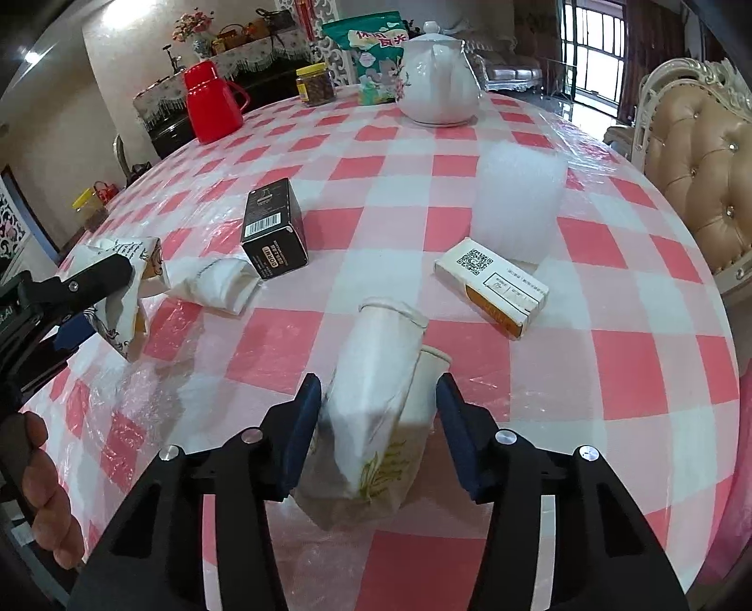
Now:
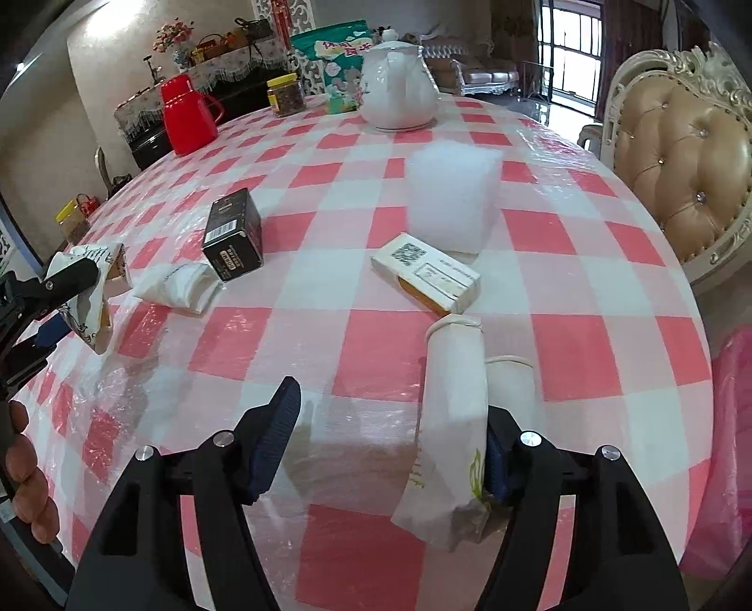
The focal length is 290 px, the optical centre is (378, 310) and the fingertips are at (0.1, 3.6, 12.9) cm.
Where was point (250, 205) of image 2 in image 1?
[292, 197]
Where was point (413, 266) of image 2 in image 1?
[482, 276]
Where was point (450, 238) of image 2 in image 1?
[515, 246]
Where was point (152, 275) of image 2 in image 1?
[180, 269]
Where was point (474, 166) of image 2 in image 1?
[544, 172]
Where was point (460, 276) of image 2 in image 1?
[530, 289]
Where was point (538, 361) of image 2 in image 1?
[599, 379]
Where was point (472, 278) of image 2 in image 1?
[542, 292]
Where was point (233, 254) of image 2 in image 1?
[276, 251]
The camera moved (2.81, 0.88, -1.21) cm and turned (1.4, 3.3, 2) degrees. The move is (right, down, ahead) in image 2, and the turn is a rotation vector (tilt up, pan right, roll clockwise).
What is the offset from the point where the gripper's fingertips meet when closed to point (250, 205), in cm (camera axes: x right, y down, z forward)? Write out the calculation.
Same point in image 1: (292, 197)
Lens distortion: too large to triangulate
Depth by eye ≈ 23.5 cm
Right of the camera ≈ -11.8 cm
Down from the camera ≈ -9.6 cm
Offset = (right, down, depth) - fingertips = (-11.8, -9.6, 23.5) - (0.1, 3.6, 12.9) = (-11.9, -13.2, 10.6) cm
Between the fingers? no
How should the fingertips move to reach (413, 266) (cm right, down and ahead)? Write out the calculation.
Same point in image 1: (482, 276)
Lens distortion: too large to triangulate
Depth by eye ≈ 17.5 cm
Right of the camera = (x - centre x) * depth / focal length = (413 - 378) * 17.5 / 290 = 2.1 cm
Down from the camera = (y - centre y) * depth / focal length = (266 - 310) * 17.5 / 290 = -2.7 cm
Offset = (right, down, depth) - fingertips = (2.1, -2.7, 17.5) - (0.1, 3.6, 12.9) = (2.0, -6.3, 4.6) cm
Between the fingers? no
